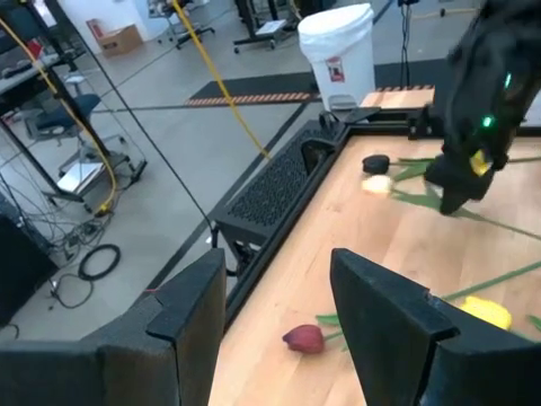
How far away does the spot at (308, 97) sit from the point where this was shot?
=> 10.3 feet
Depth estimate for the spot at (184, 43), please.
=> 20.7 feet
What's the z-distance of the spot at (45, 301) from the camera?
=> 6.9 feet
The spot at (213, 107): more than 20 feet from the lens or not?
=> No
Depth order question: does the spot at (409, 374) come after the spot at (429, 113) going away from the camera?
=> No
Could you estimate how far the spot at (521, 93) is from the camera?
=> 1.2 feet
Please determine how far apart the spot at (213, 107) and the spot at (184, 43) are.
=> 11.1 feet
